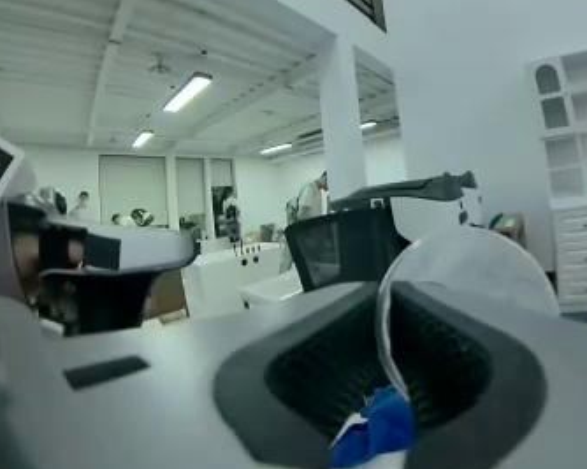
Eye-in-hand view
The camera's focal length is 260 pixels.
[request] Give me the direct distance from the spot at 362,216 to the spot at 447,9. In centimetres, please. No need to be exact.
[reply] A string stretched from the spot at 362,216 to the spot at 447,9 would measure 236 centimetres.
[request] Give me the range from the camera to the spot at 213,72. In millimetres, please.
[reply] From where the picture was taken, the spot at 213,72 is about 2781 millimetres away.
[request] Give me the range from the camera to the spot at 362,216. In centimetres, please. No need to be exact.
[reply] The spot at 362,216 sits 114 centimetres from the camera.
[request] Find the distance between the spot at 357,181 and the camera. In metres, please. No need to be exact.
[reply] The spot at 357,181 lies at roughly 1.89 metres from the camera.
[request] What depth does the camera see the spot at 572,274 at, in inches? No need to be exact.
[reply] From where the picture was taken, the spot at 572,274 is about 44 inches away.
